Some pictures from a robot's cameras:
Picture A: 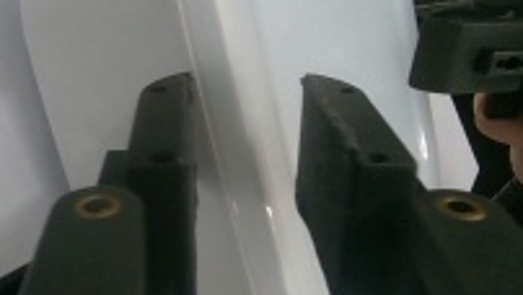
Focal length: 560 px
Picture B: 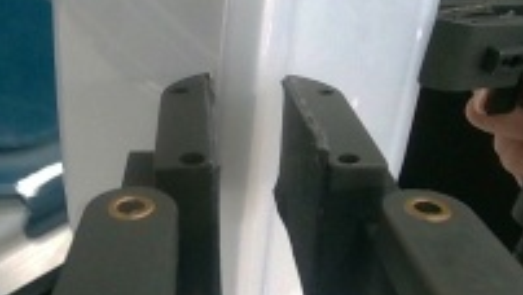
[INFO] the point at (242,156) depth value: 0.122 m
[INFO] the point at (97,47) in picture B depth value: 0.134 m
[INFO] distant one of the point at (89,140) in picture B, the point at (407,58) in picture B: the point at (407,58) in picture B
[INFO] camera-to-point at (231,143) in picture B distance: 0.121 m
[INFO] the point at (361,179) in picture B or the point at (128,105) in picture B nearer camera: the point at (361,179) in picture B
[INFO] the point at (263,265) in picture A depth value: 0.104 m
